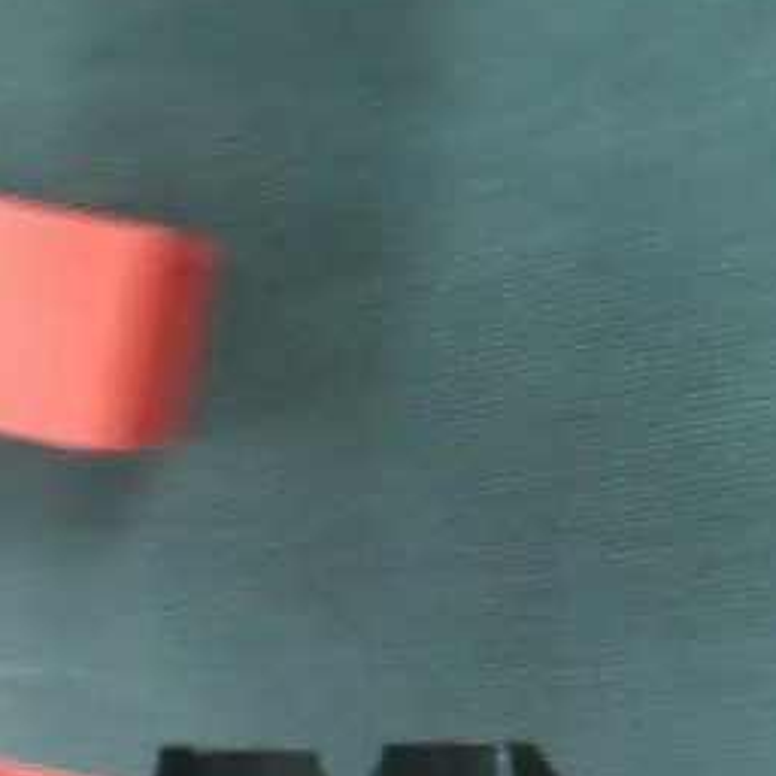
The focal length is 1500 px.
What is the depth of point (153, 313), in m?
0.234
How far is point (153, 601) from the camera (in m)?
0.257
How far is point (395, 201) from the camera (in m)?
0.249
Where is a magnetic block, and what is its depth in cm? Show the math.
Pixel: (46, 325)
Opposite edges: (26, 439), (70, 209)
Apparent span = sqrt((70 - 26)^2 + (439 - 209)^2) = 234 px
Real span: about 3.5 cm
Depth = focal length * real span / apparent span = 1500 * 3.5 / 234 = 22.4 cm
